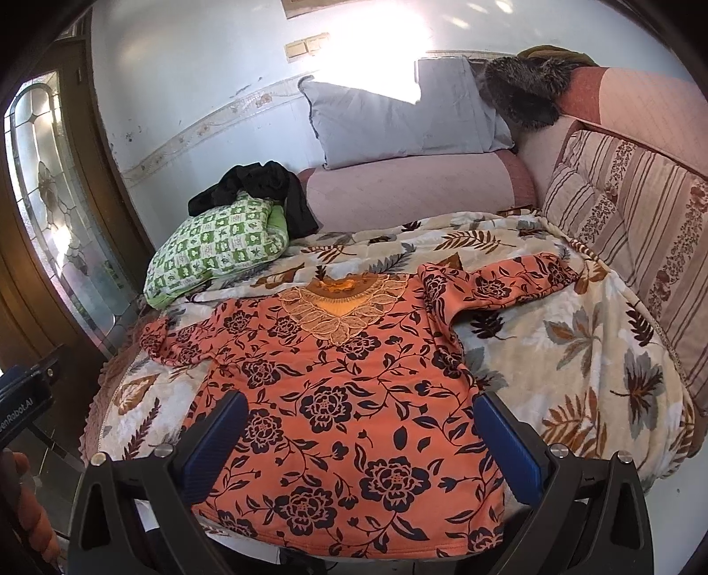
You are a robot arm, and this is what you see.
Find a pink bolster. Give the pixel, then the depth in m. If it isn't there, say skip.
(x=416, y=190), 0.70 meters
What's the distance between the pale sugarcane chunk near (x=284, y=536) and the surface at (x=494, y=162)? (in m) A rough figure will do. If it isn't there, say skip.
skip
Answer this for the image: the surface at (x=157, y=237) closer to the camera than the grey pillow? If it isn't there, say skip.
No
